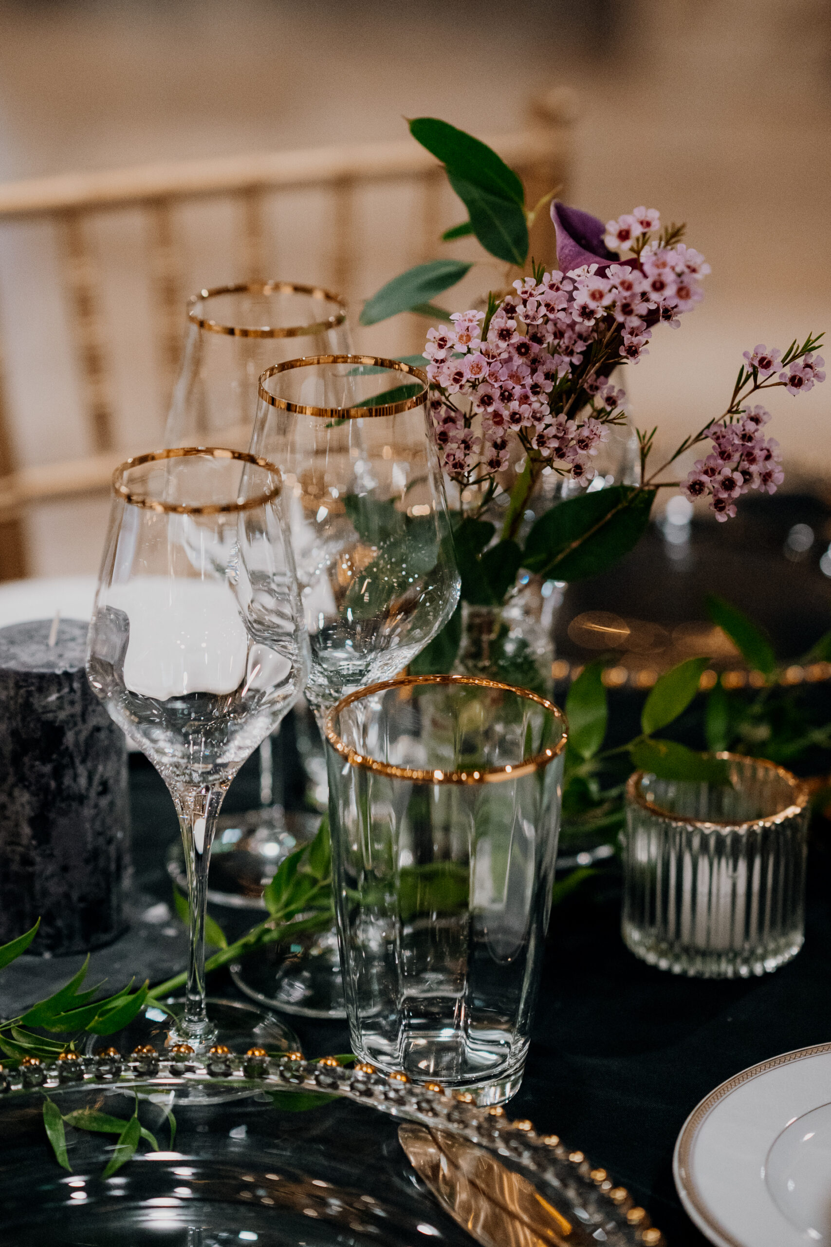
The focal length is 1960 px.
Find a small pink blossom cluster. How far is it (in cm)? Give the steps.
Position in the image: (555, 355)
Edge pixels: (442, 450), (684, 246)
Size in the image = √((684 - 442)² + (450 - 246)²) = 317 px
True size ≈ 11.1 cm
Depth = focal length · true size / size in the image = 1960 · 11.1 / 317 = 68.6 cm
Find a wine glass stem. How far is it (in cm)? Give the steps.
Position in the image: (196, 863)
Edge pixels: (193, 1045), (198, 788)
Size in the image = √((198 - 193)² + (1045 - 788)²) = 257 px
True size ≈ 9.0 cm
Depth = focal length · true size / size in the image = 1960 · 9.0 / 257 = 68.6 cm
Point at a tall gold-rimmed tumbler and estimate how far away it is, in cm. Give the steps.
Position in the image: (445, 874)
Edge pixels: (441, 676), (445, 1084)
Size in the image = √((445 - 441)² + (1084 - 676)²) = 408 px
True size ≈ 13.5 cm
Depth = focal length · true size / size in the image = 1960 · 13.5 / 408 = 64.9 cm
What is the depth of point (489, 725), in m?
0.686
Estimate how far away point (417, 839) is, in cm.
63.3
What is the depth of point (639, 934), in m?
0.762
